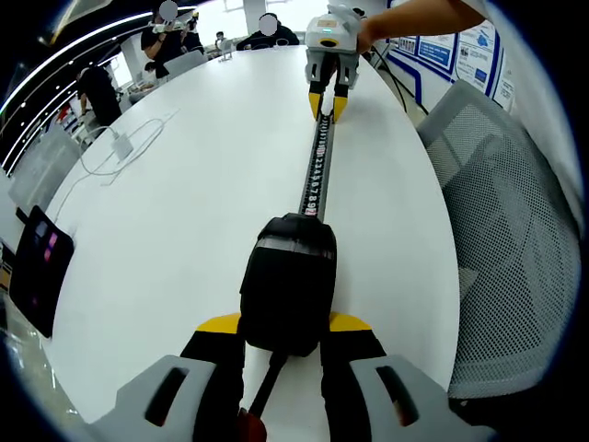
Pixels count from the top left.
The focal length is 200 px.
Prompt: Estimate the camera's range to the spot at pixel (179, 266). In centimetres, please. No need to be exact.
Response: It's about 18 centimetres away.

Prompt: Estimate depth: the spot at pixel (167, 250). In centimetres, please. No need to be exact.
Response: Looks like 19 centimetres.

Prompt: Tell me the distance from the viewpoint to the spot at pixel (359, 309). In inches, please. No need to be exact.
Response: It's 6 inches away.

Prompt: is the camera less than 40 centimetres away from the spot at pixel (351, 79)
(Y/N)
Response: Y

